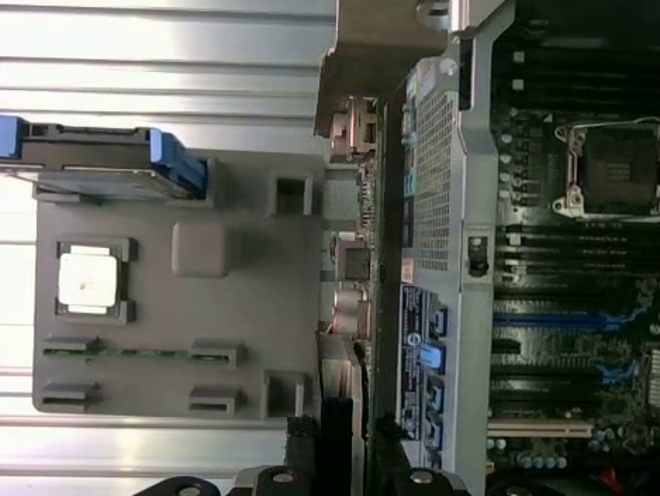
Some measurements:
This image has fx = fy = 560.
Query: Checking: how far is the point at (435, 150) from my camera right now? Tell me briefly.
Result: Depth: 33.4cm.
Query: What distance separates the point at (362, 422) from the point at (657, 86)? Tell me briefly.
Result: approx 41.6cm
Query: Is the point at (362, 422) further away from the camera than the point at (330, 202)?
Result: no
